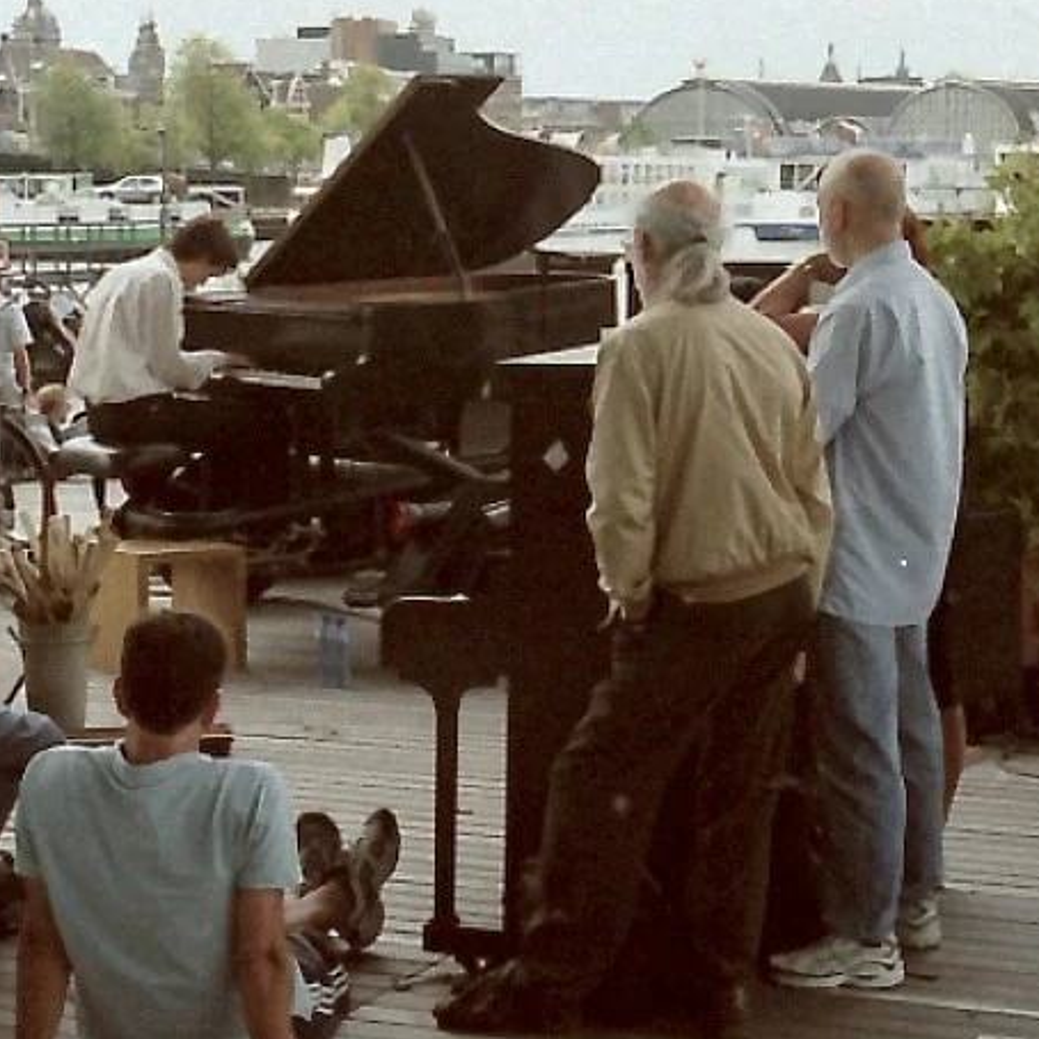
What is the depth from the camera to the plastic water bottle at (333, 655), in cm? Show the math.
Opposite edges: (333, 611), (335, 689)
Real size across the line of sight ≈ 22.6 cm
Size in pixels = sqrt((335 - 333)^2 + (689 - 611)^2) = 78 px
Focal length ≈ 2810 px
Depth = focal length * real size / size in pixels = 2810 * 22.6 / 78 = 814.2 cm
